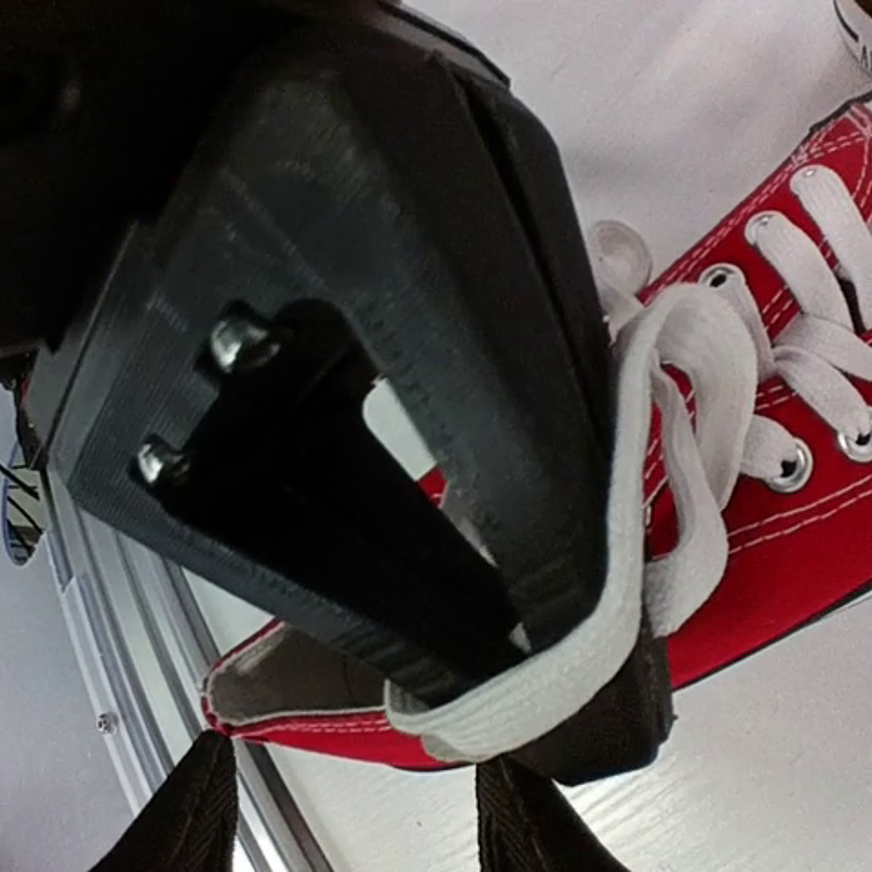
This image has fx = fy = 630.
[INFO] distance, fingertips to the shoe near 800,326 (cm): 10.5
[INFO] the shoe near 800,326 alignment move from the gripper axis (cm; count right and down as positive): [7.7, -6.5]
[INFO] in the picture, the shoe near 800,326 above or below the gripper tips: above
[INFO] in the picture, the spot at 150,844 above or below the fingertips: below
